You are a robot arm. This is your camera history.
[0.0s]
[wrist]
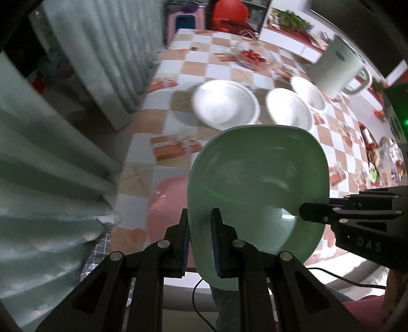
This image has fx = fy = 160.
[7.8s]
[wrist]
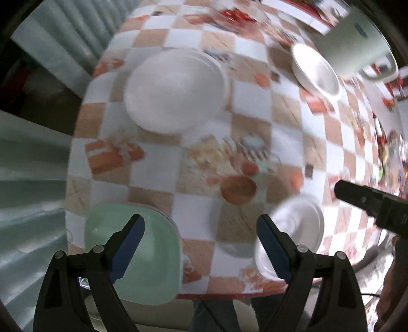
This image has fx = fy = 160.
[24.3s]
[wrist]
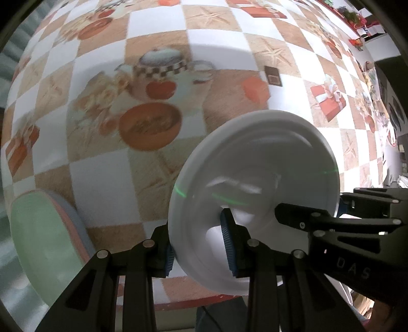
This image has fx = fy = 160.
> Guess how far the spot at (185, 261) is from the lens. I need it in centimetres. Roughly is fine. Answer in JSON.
{"answer_cm": 8}
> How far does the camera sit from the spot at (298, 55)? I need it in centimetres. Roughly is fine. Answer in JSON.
{"answer_cm": 15}
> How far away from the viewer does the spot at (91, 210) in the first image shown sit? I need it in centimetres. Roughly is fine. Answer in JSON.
{"answer_cm": 61}
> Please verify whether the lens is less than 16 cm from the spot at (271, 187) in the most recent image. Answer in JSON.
{"answer": true}
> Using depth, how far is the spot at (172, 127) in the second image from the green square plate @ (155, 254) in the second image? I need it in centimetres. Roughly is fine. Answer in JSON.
{"answer_cm": 17}
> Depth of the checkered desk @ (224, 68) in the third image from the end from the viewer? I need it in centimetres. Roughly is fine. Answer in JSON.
{"answer_cm": 35}
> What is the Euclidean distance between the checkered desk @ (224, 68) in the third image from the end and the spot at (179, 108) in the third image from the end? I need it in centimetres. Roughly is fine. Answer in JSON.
{"answer_cm": 19}
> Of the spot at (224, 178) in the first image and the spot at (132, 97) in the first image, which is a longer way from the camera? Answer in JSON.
{"answer": "spot at (132, 97) in the first image"}
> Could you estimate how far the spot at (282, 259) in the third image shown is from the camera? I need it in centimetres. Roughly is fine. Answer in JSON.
{"answer_cm": 6}
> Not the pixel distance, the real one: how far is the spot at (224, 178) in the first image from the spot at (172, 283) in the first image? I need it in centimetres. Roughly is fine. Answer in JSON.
{"answer_cm": 86}
